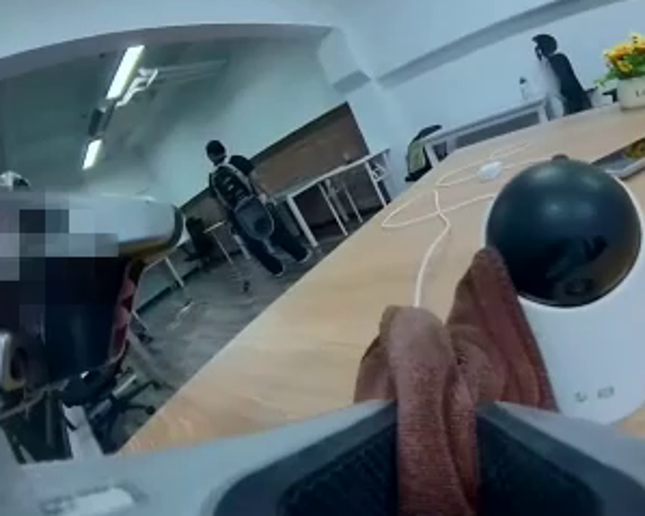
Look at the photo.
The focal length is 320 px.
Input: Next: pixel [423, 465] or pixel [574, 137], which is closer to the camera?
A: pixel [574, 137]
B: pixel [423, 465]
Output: B
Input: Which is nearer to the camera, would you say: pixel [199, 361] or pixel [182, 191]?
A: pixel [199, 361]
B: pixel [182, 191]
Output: A
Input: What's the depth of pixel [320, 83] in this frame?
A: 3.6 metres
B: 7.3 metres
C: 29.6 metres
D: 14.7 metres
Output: A
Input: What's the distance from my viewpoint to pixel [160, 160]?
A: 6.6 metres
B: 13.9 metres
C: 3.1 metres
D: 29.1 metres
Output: A
